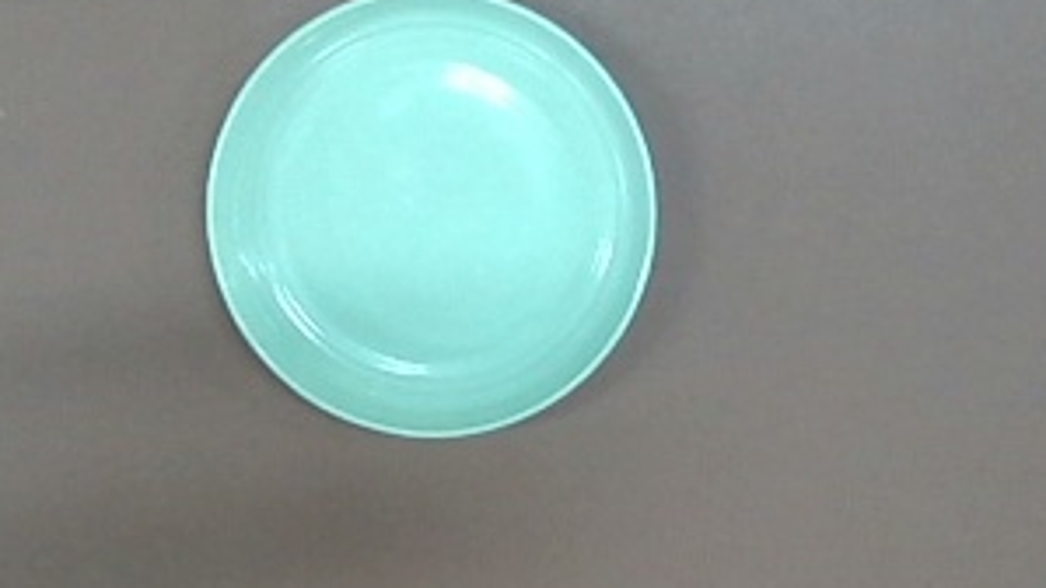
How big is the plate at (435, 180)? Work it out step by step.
Real span ≈ 19.7 cm
Opposite edges: (272, 52), (589, 369)
Span in the image = √((589 − 272)² + (369 − 52)²) = 448 px
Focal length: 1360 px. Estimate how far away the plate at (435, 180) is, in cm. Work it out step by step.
Distance = focal length × real span ÷ span in the image = 1360 × 19.7 ÷ 448 = 59.8 cm
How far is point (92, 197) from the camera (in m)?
0.624
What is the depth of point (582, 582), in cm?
64.9
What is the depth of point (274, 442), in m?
0.642
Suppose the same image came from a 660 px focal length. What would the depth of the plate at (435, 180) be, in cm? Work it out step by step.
Distance = focal length × real span ÷ span in the image = 660 × 19.7 ÷ 448 = 29.0 cm
